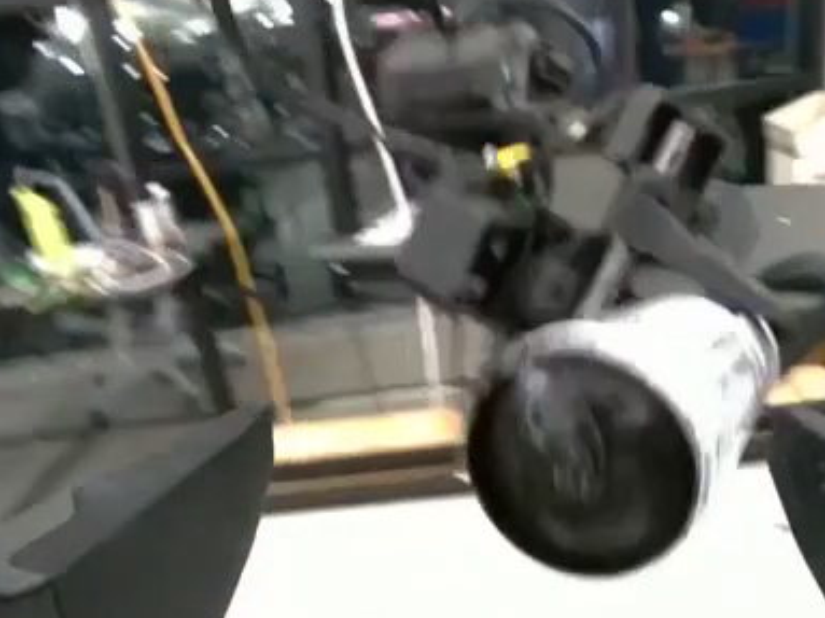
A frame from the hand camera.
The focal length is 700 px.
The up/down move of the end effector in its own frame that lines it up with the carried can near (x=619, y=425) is 21 mm down.
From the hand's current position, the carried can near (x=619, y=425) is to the right.
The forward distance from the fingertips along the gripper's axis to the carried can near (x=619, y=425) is 41 mm.
